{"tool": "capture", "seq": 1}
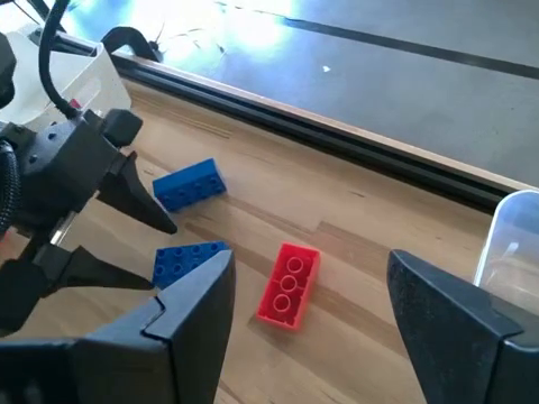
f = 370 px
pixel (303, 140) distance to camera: 0.4 m.
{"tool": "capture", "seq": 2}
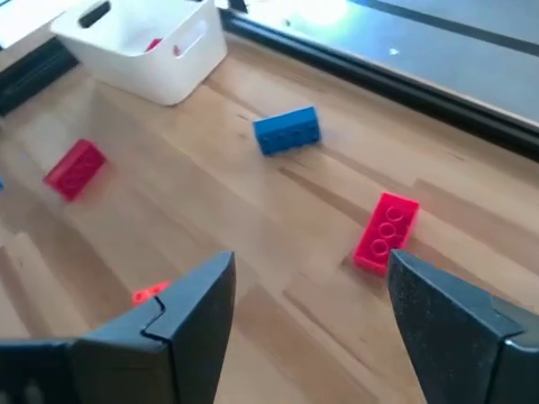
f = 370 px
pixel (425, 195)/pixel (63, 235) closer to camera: Pixel (425, 195).
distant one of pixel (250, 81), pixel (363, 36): Pixel (363, 36).
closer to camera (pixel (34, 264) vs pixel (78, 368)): Pixel (78, 368).
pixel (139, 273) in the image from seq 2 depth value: 0.3 m.
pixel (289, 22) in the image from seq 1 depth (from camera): 2.1 m.
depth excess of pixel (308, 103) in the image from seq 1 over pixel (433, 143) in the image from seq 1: 0.3 m.
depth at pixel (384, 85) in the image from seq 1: 1.7 m.
